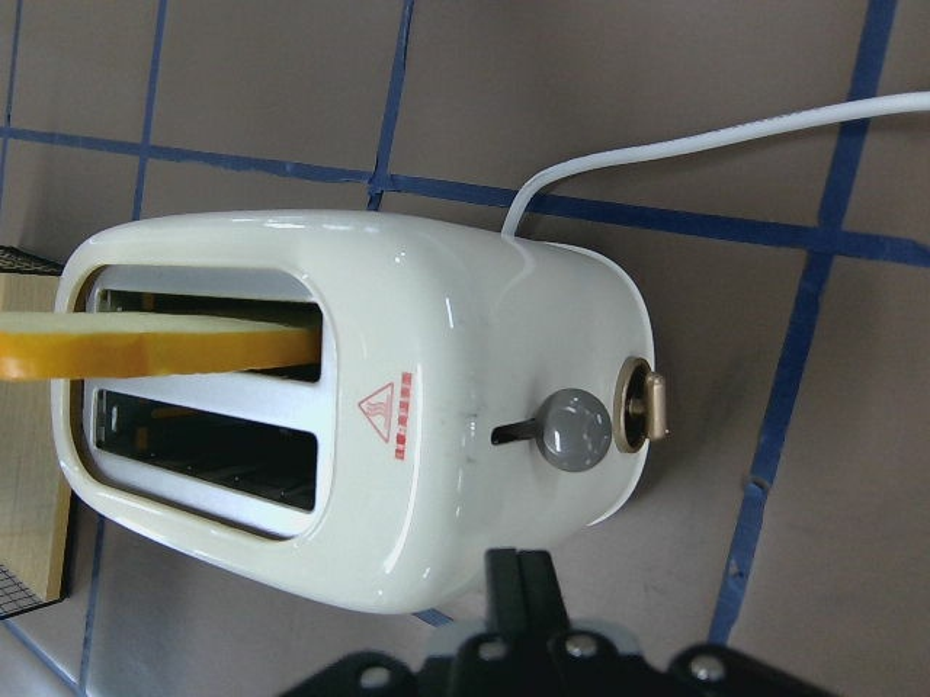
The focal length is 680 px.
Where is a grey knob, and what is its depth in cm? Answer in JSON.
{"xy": [579, 431], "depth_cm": 19.2}
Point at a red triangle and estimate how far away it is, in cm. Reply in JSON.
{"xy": [381, 408], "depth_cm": 19.4}
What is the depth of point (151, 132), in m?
0.527
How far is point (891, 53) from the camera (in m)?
0.263
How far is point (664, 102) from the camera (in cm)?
31.2
